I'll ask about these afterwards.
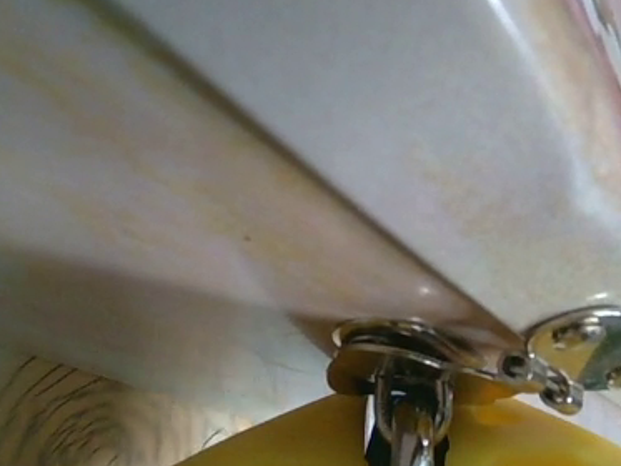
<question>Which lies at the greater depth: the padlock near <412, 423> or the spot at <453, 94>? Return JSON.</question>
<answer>{"estimate": "padlock near <412, 423>"}</answer>
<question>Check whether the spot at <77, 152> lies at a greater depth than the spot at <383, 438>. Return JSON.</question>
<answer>{"estimate": false}</answer>
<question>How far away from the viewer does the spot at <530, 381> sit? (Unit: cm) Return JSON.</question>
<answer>{"estimate_cm": 7.2}</answer>
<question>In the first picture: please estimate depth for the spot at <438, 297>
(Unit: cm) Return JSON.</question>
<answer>{"estimate_cm": 6.4}</answer>
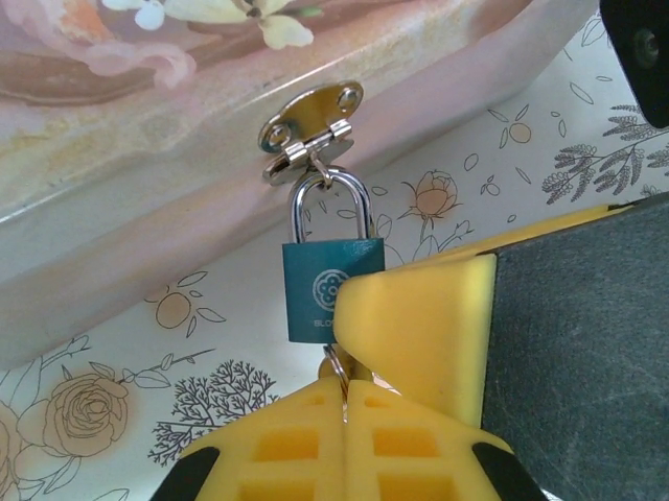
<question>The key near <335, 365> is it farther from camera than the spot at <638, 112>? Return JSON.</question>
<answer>{"estimate": false}</answer>
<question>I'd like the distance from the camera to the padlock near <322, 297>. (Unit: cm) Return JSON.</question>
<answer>{"estimate_cm": 9.6}</answer>
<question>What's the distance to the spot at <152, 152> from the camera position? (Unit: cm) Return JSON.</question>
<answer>{"estimate_cm": 6.7}</answer>
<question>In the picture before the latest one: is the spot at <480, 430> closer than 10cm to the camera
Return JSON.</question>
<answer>{"estimate": true}</answer>
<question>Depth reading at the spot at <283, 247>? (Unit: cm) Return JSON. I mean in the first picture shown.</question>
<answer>{"estimate_cm": 6.1}</answer>
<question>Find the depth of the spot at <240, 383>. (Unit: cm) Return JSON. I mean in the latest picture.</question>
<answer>{"estimate_cm": 13.9}</answer>
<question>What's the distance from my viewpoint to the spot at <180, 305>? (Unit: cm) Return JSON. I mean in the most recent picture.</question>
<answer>{"estimate_cm": 14.3}</answer>
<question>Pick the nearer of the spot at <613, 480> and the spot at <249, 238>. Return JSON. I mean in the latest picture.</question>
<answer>{"estimate": "spot at <613, 480>"}</answer>
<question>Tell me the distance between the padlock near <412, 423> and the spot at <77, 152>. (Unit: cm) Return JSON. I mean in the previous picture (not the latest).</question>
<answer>{"estimate_cm": 4.5}</answer>
